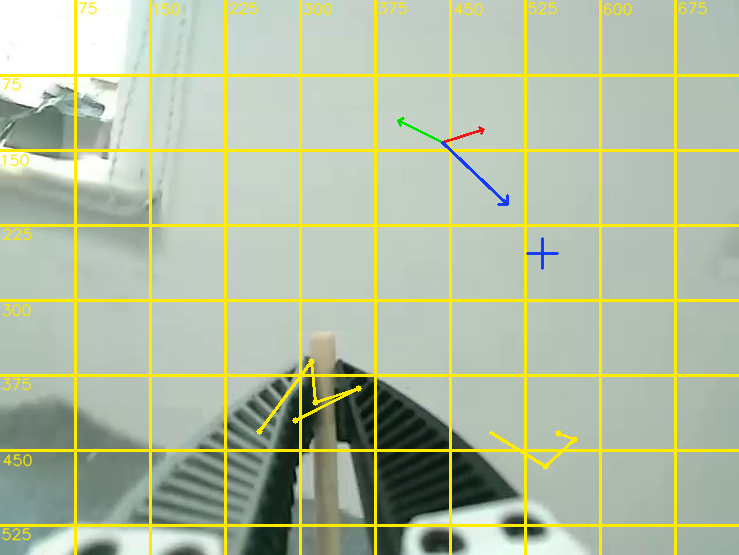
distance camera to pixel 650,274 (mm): 461
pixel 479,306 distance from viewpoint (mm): 511
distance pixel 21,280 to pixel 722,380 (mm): 795
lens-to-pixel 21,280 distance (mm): 675
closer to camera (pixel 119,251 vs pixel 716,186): pixel 716,186
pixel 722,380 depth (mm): 462
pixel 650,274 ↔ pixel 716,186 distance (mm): 87
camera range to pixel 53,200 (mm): 631
